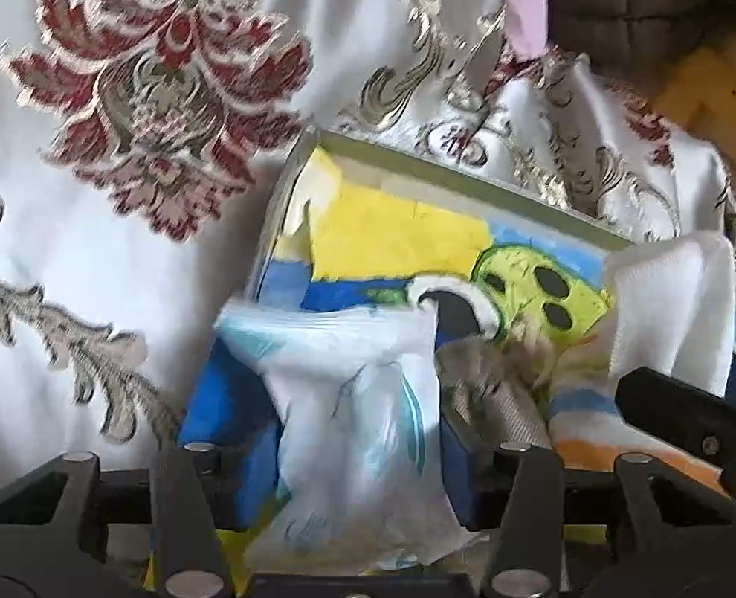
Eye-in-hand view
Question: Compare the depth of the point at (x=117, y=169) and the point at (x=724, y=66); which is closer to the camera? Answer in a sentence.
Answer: The point at (x=117, y=169) is in front.

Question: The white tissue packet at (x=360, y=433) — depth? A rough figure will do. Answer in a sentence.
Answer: It's roughly 5 inches from the lens.

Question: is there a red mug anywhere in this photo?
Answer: no, there's no red mug in view.

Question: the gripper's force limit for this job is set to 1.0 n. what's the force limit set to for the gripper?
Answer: 1.0 n

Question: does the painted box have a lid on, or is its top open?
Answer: its top is open, with items sitting inside.

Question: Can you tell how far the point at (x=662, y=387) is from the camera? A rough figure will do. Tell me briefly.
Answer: 6 inches or so.

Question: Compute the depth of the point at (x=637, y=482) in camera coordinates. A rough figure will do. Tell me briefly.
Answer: Around 3 inches.

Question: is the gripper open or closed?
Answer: open

